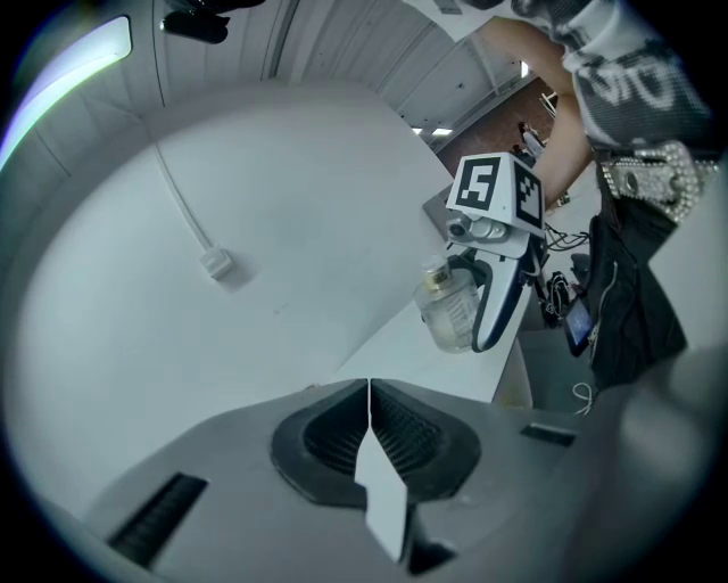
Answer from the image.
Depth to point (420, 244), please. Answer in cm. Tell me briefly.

Depth: 97 cm.

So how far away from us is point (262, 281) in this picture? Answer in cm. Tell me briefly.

Around 55 cm.

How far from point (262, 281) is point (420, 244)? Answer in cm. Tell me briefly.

Looks like 84 cm.

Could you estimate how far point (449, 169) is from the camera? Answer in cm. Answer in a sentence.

I'd estimate 399 cm.

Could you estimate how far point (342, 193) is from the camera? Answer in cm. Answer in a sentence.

I'd estimate 78 cm.

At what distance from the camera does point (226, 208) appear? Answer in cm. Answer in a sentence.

That's 52 cm.

